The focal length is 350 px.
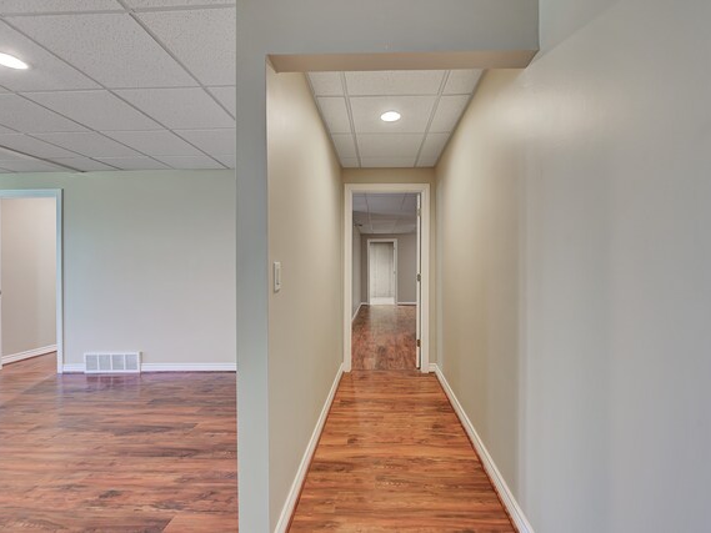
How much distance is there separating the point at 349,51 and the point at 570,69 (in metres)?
0.80

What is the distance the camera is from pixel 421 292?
3.90m

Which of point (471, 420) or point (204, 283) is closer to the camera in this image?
point (471, 420)

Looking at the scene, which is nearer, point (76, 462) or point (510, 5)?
point (510, 5)

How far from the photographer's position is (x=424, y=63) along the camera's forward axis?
1.45 m

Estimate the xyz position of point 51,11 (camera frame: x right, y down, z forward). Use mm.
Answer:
(-1251, -1054, 1521)

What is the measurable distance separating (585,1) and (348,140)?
2.16 m

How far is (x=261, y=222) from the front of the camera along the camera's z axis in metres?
1.36

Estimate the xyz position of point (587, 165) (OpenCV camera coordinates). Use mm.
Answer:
(685, -297, 996)

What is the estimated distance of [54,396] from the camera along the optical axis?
11.2 feet

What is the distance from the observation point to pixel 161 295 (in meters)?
4.08

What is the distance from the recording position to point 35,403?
323 cm

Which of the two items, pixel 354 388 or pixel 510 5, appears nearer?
pixel 510 5

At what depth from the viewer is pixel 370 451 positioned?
221 centimetres

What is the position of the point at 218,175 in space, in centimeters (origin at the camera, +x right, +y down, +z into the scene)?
(-154, -103, 405)

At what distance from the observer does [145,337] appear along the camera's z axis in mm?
4086

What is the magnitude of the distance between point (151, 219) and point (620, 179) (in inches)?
173

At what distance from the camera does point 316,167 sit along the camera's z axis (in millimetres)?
2432

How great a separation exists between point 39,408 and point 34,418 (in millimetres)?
244

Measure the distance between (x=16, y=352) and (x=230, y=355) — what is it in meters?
2.89

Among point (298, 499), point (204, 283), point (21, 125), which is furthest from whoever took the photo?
point (204, 283)

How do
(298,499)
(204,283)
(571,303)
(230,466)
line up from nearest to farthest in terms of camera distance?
(571,303) → (298,499) → (230,466) → (204,283)

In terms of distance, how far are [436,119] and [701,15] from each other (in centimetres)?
206
